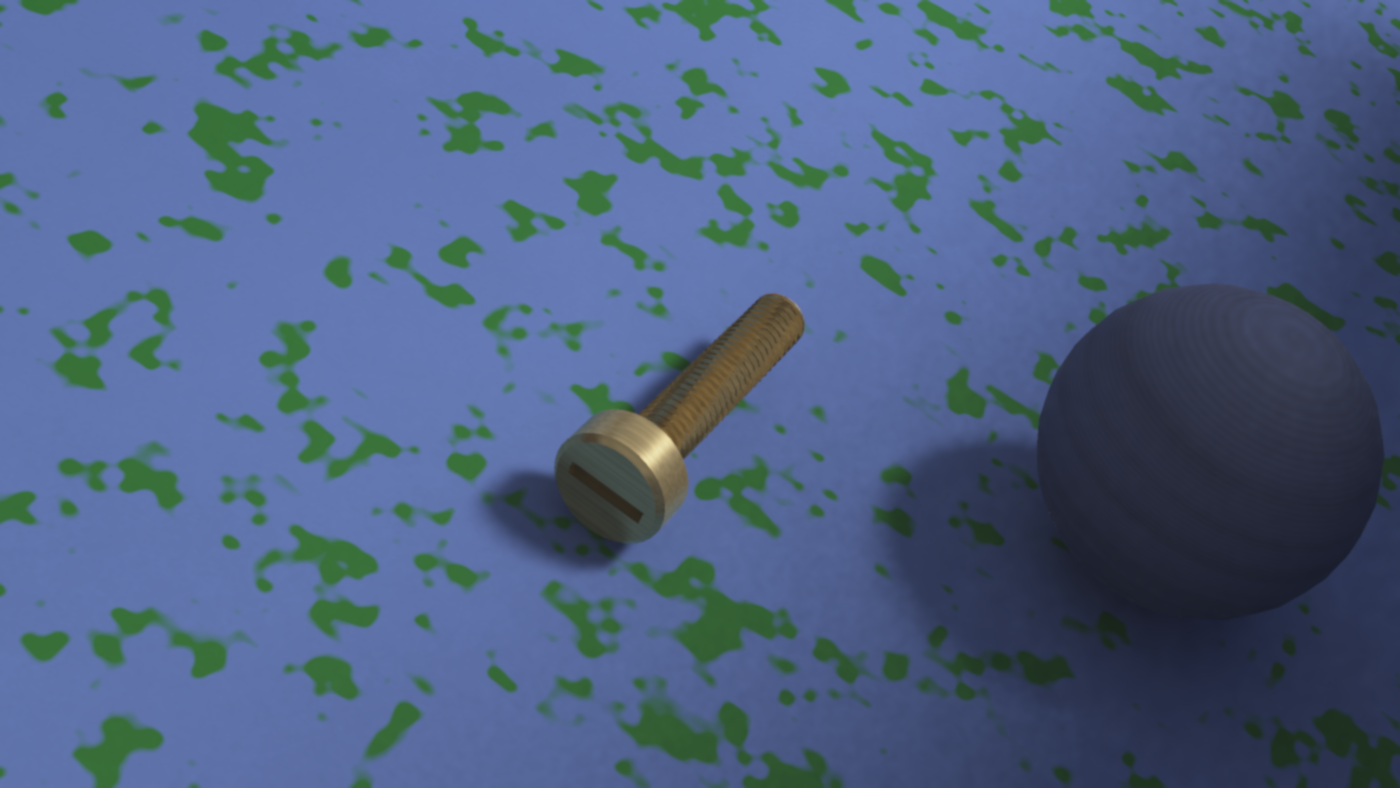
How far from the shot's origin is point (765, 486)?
248 millimetres

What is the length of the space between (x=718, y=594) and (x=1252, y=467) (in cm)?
6.4

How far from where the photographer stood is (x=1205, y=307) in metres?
0.238

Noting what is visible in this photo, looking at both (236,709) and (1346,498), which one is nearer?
(236,709)

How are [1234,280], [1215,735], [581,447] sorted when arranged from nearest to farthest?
[581,447] → [1215,735] → [1234,280]

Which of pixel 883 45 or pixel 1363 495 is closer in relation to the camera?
pixel 1363 495

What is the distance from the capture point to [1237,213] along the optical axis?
1.089ft

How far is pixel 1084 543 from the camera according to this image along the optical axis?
9.55 inches

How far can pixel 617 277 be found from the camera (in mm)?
265

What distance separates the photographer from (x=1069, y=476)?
240 mm

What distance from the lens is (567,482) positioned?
9.03 inches

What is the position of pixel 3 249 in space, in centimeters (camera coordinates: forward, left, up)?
(23.0, 8.2, 1.7)

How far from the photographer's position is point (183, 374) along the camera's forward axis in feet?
0.744

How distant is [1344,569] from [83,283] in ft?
0.576

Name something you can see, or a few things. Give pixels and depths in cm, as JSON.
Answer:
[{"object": "ball", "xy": [1210, 452], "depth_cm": 22.8}]

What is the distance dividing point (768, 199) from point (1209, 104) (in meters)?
0.108

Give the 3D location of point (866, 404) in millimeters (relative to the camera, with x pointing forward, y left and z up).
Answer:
(265, -23, -1)

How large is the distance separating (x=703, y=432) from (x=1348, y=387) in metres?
0.078
